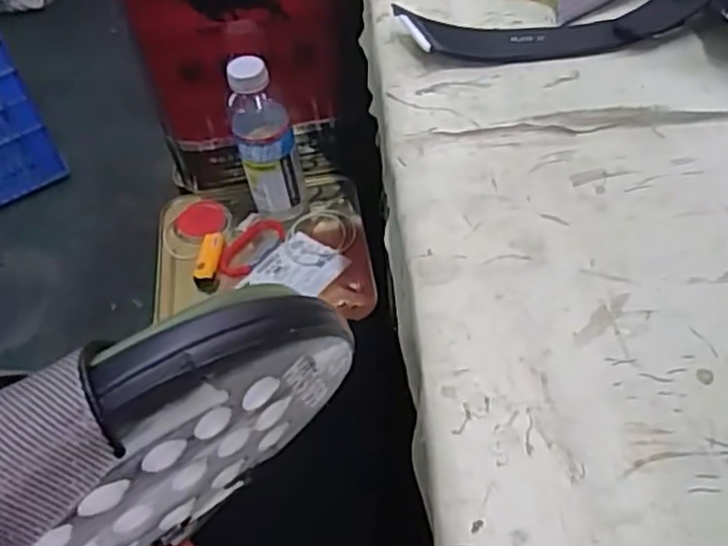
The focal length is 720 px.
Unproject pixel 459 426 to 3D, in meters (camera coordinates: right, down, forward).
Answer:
(0.042, 0.066, 0.311)

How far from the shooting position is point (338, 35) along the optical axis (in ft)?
2.584

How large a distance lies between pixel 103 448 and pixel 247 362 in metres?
0.041

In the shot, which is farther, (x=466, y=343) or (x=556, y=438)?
(x=466, y=343)

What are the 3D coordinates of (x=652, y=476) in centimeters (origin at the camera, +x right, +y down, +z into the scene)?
(12.0, 8.4, 28.9)

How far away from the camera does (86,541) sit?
0.211 metres

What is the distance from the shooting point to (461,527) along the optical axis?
0.283m

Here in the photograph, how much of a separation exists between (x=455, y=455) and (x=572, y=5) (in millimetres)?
358

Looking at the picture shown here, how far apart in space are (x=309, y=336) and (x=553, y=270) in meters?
0.182

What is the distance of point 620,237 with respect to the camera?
0.373 metres

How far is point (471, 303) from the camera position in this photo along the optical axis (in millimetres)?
352

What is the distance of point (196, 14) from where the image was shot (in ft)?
2.536

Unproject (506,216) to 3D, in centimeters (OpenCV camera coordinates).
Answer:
(7.9, -3.1, 39.0)

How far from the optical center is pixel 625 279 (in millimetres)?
354

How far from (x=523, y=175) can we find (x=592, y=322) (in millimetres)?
108

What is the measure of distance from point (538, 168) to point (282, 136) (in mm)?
442

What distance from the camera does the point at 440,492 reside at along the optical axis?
29.5 centimetres

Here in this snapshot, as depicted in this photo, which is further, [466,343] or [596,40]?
[596,40]

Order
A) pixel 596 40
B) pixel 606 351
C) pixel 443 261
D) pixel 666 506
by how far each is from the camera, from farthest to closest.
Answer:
1. pixel 596 40
2. pixel 443 261
3. pixel 606 351
4. pixel 666 506

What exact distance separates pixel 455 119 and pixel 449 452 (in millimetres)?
226

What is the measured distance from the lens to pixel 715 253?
0.361m

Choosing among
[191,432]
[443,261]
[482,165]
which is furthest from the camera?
[482,165]
